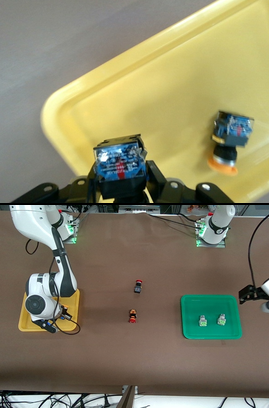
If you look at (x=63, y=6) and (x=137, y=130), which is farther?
(x=137, y=130)

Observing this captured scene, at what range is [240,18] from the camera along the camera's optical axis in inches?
8.62

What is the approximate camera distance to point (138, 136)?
0.504ft

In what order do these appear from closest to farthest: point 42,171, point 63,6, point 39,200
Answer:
1. point 39,200
2. point 63,6
3. point 42,171

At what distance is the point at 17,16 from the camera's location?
18.5cm

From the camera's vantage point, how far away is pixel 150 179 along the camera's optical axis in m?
0.133

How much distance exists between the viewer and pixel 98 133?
0.223 metres

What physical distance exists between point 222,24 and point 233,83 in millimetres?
78

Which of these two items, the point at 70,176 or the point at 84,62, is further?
the point at 70,176

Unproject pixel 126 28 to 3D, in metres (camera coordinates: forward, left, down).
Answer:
(0.202, 0.009, -0.082)

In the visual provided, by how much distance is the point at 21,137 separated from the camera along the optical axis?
0.693 feet

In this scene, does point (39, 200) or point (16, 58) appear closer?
point (39, 200)

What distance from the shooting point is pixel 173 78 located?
222 mm

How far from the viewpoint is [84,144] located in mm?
213

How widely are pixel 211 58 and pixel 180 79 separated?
48 mm

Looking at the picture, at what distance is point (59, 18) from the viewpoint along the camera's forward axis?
0.191 metres

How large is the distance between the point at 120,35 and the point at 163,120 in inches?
4.54

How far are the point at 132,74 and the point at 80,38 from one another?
0.227 ft

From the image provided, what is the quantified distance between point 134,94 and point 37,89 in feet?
0.362

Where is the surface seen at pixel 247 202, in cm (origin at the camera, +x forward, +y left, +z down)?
(25.0, -16.3, 14.6)

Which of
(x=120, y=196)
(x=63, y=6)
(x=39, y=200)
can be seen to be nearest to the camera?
(x=39, y=200)

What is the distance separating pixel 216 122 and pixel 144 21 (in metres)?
0.161

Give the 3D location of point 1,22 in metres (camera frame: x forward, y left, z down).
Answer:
(0.184, 0.135, -0.080)
